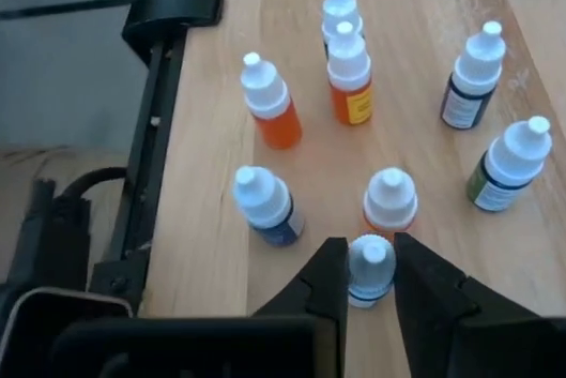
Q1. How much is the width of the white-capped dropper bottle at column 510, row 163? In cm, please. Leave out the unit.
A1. 1.7

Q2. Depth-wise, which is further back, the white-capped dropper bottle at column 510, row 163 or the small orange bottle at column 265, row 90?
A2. small orange bottle

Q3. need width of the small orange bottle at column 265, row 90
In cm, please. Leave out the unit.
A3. 1.7

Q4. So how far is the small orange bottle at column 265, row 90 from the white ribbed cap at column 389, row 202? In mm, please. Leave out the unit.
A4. 66

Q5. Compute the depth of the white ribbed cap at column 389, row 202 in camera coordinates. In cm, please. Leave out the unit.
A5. 10.3

